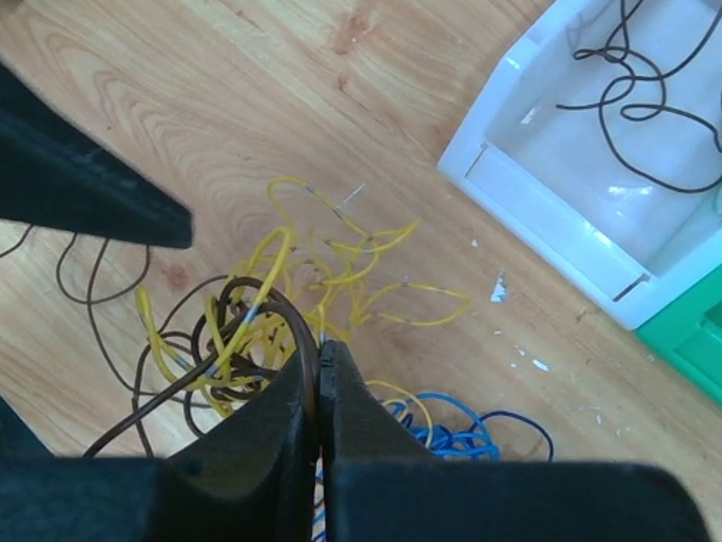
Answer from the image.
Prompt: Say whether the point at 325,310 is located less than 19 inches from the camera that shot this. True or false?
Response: True.

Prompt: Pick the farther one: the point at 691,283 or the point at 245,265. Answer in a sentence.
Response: Of the pair the point at 691,283 and the point at 245,265, the one farther out is the point at 245,265.

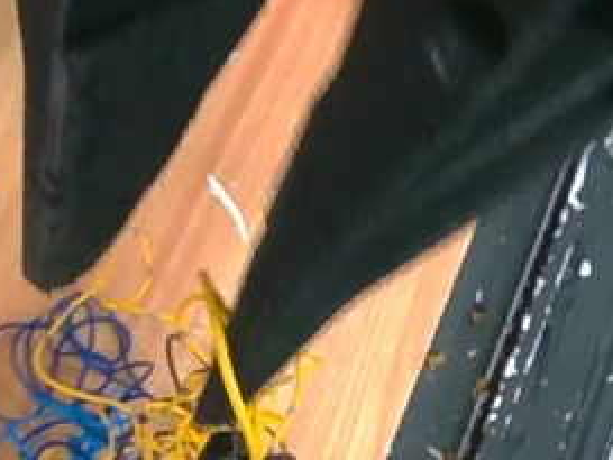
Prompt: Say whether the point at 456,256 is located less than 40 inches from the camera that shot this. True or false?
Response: True.

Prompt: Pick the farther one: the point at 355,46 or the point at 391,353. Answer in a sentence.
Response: Of the pair the point at 355,46 and the point at 391,353, the one farther out is the point at 391,353.

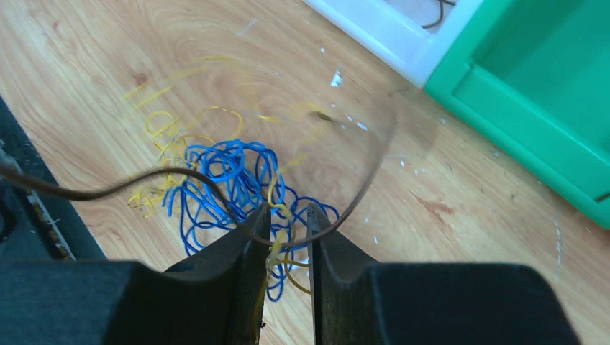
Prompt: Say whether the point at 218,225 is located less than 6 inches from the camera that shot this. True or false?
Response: False.

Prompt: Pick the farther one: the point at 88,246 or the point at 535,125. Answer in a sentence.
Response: Of the pair the point at 88,246 and the point at 535,125, the one farther out is the point at 88,246.

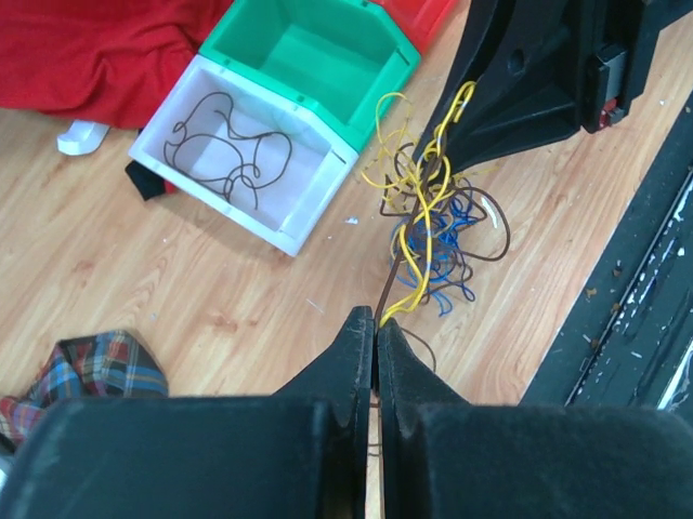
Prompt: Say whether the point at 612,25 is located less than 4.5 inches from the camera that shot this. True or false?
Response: False.

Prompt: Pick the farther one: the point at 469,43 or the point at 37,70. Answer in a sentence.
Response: Of the pair the point at 469,43 and the point at 37,70, the one farther out is the point at 37,70.

